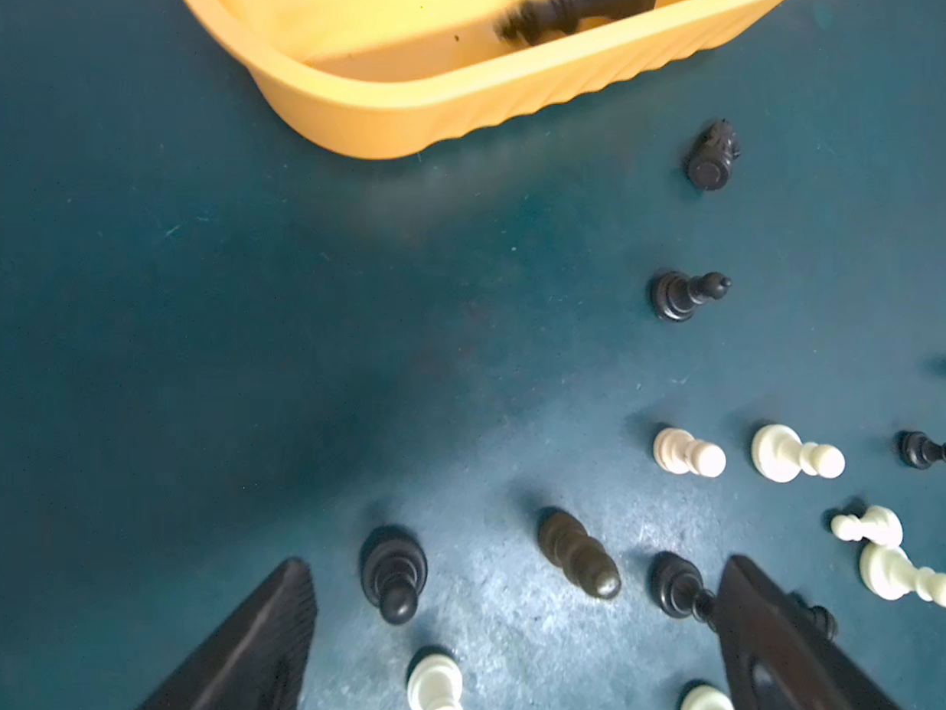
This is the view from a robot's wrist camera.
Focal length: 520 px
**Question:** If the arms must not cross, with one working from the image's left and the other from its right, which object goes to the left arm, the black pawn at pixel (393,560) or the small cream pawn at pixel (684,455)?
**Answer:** The black pawn

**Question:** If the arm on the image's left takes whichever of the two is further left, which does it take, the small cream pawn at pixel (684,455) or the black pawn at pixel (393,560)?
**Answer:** The black pawn

